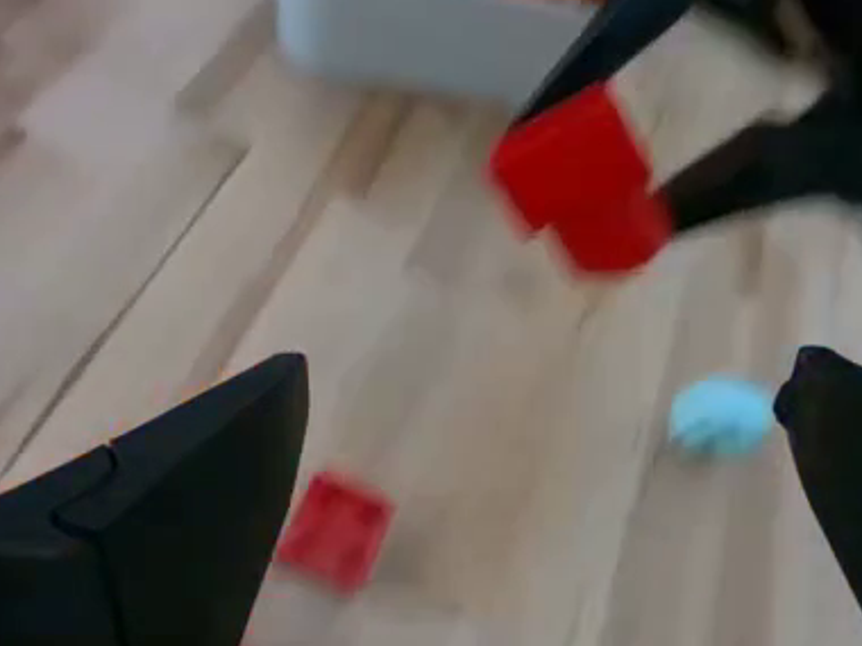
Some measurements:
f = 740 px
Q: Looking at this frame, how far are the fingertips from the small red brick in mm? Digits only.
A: 174
